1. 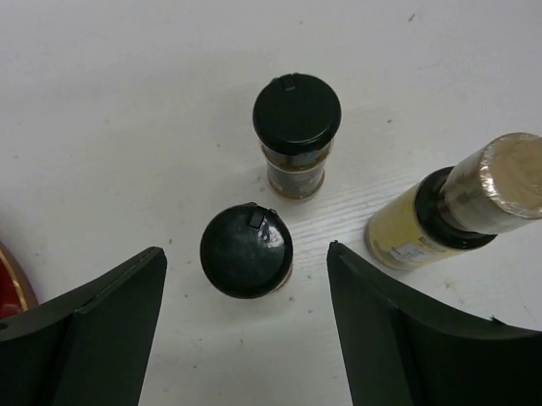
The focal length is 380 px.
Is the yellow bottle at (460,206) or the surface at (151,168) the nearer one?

the yellow bottle at (460,206)

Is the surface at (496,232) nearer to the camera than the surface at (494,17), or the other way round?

the surface at (496,232)

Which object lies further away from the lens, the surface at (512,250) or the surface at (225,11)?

the surface at (225,11)

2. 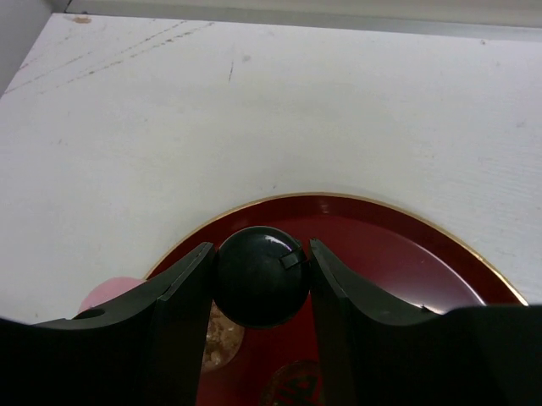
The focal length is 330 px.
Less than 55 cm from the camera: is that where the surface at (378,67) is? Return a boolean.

true

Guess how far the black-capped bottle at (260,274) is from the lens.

13.4 cm

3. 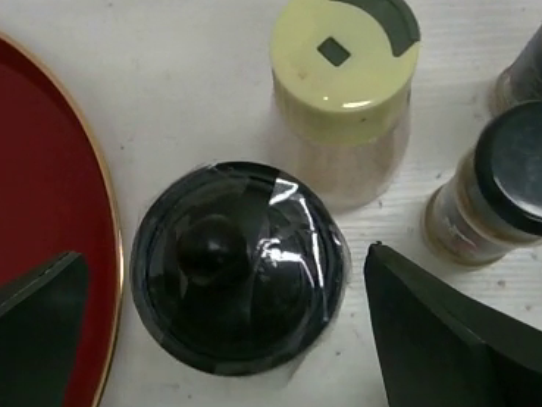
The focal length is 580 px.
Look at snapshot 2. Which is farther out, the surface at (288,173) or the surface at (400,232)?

the surface at (288,173)

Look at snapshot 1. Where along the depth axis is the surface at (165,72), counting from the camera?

30.6 cm

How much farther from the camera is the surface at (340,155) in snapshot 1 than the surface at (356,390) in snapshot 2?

21.2 cm

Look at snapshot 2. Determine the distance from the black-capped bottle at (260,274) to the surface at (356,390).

7.0 cm

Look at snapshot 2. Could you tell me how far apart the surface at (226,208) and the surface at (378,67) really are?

18.7 cm

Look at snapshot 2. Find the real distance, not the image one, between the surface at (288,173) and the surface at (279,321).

17.0 cm

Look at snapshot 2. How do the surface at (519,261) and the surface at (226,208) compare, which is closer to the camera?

the surface at (519,261)

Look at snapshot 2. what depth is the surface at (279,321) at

13.0 cm

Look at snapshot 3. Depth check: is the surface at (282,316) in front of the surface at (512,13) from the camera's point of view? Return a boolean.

true

